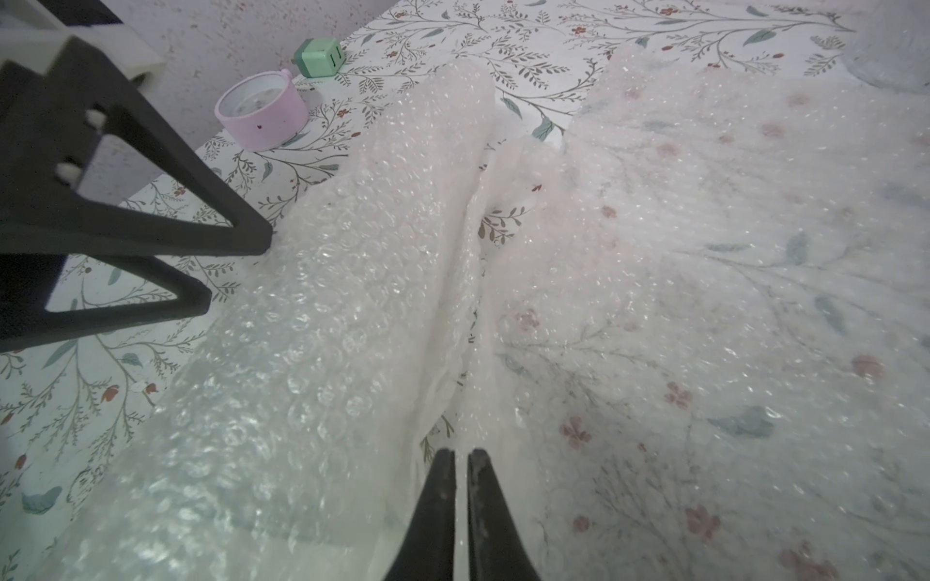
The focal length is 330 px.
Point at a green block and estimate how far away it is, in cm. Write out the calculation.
Location: (317, 57)
Edge pixels: (293, 58), (344, 56)
Apparent size = √((344 - 293)² + (58 - 56)²) = 51 px
True size ≈ 6.1 cm
Distance from the camera = focal length × true size / apparent size = 330 × 6.1 / 51 = 39.5 cm
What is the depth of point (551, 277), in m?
0.211
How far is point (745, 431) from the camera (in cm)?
15.2
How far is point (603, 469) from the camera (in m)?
0.154
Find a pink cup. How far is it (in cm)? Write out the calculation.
Location: (263, 114)
Edge pixels: (226, 128), (299, 94)
Apparent size = √((299 - 226)² + (128 - 94)²) = 81 px
True size ≈ 7.9 cm
Distance from the camera = focal length × true size / apparent size = 330 × 7.9 / 81 = 32.2 cm
